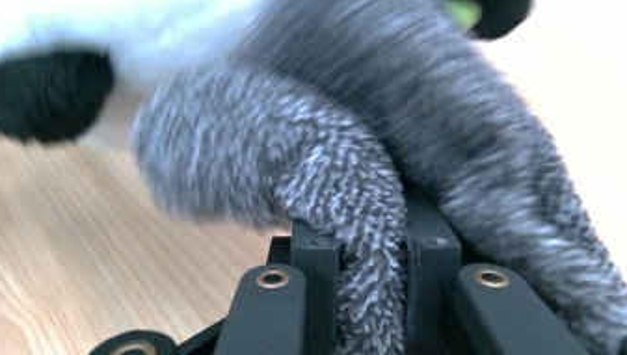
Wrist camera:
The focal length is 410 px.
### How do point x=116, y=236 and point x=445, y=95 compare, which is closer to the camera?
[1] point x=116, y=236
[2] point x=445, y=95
2

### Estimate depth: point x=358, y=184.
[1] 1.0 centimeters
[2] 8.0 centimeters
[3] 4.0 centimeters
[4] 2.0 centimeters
2

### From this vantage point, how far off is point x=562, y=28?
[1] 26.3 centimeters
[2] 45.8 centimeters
1

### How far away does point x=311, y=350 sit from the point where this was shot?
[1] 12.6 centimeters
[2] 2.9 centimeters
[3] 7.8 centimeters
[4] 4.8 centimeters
3

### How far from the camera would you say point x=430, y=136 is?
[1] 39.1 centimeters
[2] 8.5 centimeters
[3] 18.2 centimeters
2

